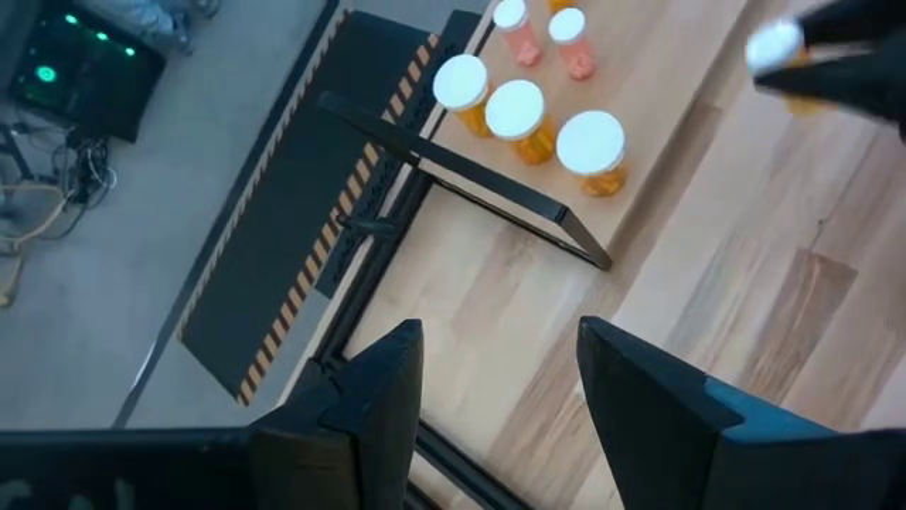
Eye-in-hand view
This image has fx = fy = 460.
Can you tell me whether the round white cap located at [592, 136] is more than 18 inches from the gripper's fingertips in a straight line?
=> nope
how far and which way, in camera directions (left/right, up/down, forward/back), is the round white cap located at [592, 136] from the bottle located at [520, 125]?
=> right: 1.8 inches / down: 0.6 inches / back: 0.9 inches
